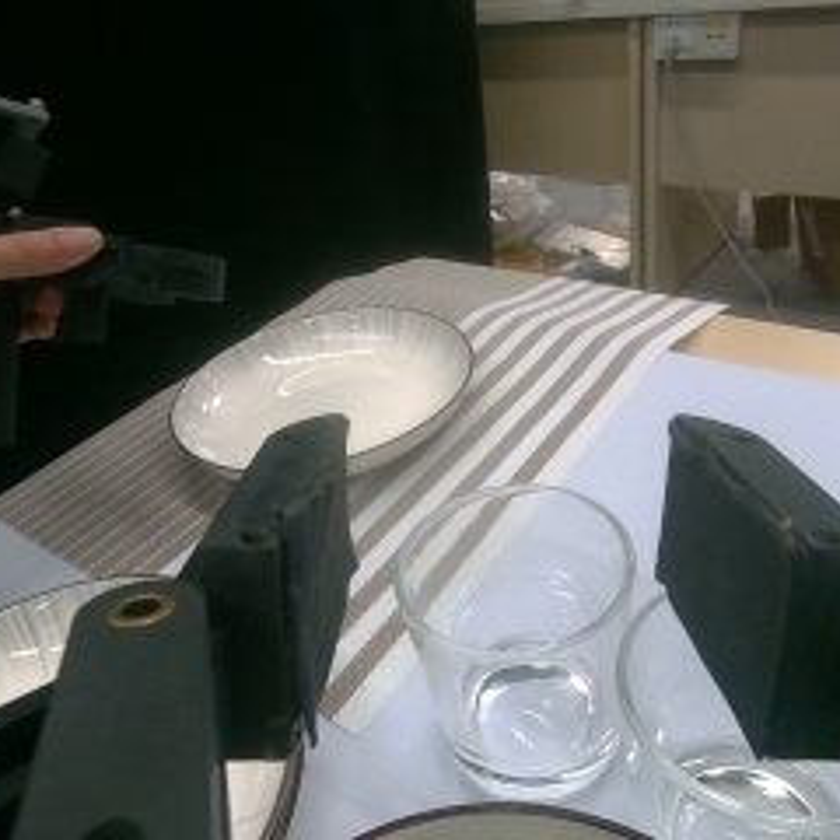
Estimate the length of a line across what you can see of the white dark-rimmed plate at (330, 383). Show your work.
True size ≈ 17.6 cm
Edges: (180, 392), (463, 392)
Apparent size = 463 - 180 = 283 px
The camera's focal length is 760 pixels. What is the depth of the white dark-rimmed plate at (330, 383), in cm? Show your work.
Depth = focal length × true size / apparent size = 760 × 17.6 / 283 = 47.3 cm
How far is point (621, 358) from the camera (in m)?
0.481
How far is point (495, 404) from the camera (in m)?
0.461
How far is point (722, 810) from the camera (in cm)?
16.4
